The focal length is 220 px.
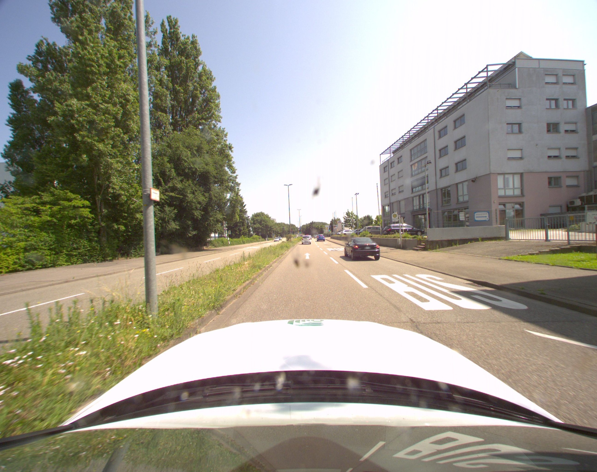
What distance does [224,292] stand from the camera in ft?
17.0

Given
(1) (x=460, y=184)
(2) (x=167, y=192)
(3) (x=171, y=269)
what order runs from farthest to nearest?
(1) (x=460, y=184)
(2) (x=167, y=192)
(3) (x=171, y=269)

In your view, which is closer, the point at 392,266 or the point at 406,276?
the point at 406,276

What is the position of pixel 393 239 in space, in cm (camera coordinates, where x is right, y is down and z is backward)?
(877, 41, -2148)

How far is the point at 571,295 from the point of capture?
4.77 metres

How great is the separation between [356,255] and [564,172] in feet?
104

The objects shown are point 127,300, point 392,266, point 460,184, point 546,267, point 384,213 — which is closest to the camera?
point 127,300

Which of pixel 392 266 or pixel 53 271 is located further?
pixel 53 271

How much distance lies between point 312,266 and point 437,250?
32.3 feet

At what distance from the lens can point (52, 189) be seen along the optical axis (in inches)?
585

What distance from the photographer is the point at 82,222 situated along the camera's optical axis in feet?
50.5

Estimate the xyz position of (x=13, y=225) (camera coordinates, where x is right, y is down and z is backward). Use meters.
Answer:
(-16.08, -0.53, -12.42)

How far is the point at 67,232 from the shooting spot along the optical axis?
1496cm

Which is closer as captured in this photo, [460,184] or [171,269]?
[171,269]

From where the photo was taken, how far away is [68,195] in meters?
14.3

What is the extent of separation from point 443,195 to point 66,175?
41.8m

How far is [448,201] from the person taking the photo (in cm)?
3243

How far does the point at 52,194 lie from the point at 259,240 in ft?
203

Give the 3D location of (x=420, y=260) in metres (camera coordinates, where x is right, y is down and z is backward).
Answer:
(6.26, 1.35, -11.89)

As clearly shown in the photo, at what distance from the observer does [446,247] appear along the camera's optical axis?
53.2 ft

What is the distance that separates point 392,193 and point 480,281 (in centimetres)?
4509

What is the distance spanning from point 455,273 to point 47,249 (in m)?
22.2

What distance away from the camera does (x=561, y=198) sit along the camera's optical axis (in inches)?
1027
